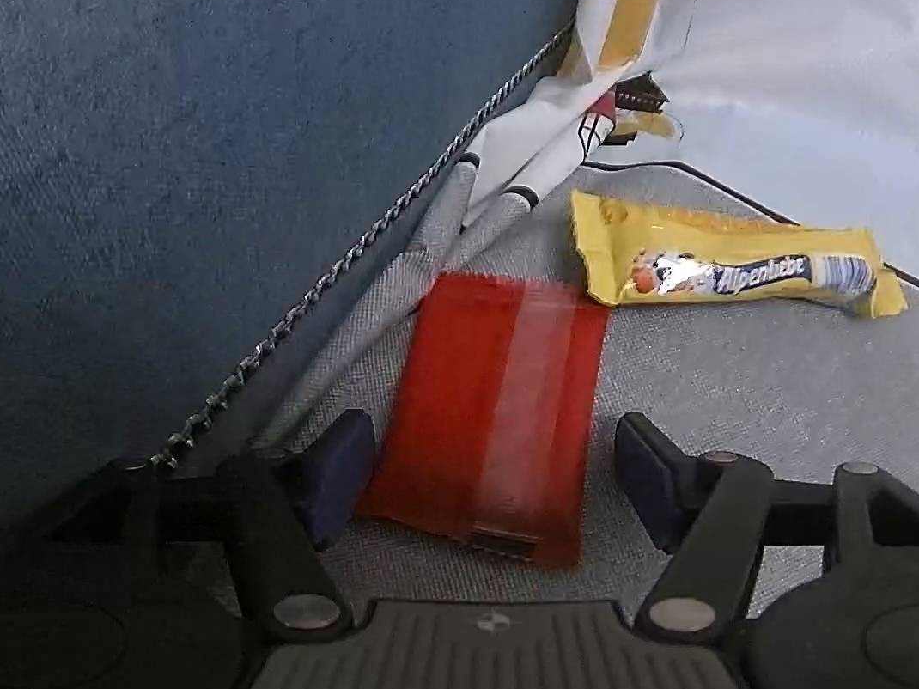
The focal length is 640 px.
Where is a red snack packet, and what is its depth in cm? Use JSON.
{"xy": [483, 456], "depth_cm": 15.0}
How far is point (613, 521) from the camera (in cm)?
15.0
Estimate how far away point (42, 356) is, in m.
0.077
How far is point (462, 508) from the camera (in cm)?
14.3
